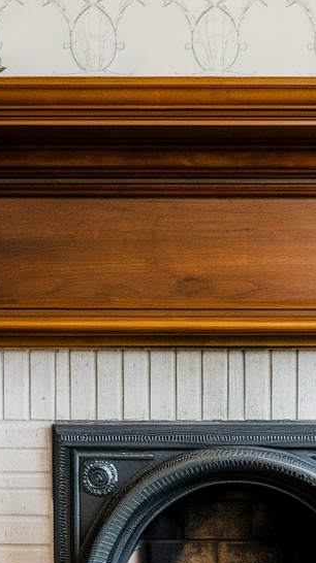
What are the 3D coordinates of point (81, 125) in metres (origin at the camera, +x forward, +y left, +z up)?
(2.06, 0.15, 0.31)

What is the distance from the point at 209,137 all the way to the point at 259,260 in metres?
0.28

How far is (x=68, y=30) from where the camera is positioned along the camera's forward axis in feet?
7.73

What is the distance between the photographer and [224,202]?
7.07ft

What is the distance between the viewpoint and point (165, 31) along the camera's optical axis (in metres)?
2.34

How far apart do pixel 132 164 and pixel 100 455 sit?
63 cm

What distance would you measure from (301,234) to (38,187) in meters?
0.58

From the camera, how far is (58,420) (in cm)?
219

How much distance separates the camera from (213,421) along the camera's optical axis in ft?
7.06

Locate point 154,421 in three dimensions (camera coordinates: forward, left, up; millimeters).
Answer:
(2159, 9, -311)

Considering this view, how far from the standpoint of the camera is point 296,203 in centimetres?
215

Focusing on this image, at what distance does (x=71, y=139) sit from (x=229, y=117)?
34cm

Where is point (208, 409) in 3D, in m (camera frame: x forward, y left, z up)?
(2.15, -0.11, -0.29)

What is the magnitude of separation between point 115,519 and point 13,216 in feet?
2.29

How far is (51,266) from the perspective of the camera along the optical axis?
7.15ft

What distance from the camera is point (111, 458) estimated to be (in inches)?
84.2

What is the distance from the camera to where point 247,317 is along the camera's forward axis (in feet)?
6.93

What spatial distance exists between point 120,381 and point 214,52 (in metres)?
0.79
